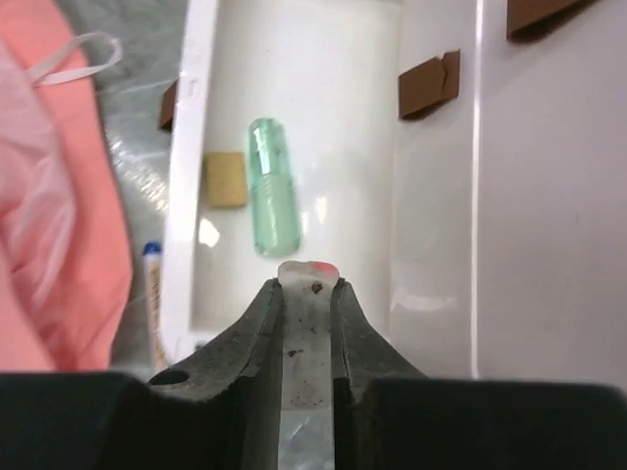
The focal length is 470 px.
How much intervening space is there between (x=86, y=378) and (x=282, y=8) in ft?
1.075

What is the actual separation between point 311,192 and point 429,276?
13.2cm

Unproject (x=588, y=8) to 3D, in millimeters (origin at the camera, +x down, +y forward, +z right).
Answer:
(-62, 124, 76)

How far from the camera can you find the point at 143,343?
0.919ft

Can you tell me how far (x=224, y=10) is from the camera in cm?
30.9

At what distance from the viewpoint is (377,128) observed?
1.041ft

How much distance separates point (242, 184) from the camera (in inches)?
11.49

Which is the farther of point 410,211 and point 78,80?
point 78,80

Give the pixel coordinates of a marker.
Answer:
[154, 296]

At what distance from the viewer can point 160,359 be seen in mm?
278

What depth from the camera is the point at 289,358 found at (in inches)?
5.43

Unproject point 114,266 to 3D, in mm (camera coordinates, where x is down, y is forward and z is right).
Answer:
(18, 266, -113)

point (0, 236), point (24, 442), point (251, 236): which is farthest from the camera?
point (251, 236)

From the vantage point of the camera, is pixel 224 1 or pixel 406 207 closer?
pixel 406 207

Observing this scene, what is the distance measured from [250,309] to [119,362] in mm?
196

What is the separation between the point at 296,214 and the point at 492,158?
163mm

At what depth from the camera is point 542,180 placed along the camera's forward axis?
0.137 meters

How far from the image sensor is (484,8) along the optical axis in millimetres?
174

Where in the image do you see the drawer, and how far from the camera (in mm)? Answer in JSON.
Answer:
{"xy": [334, 119], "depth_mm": 319}
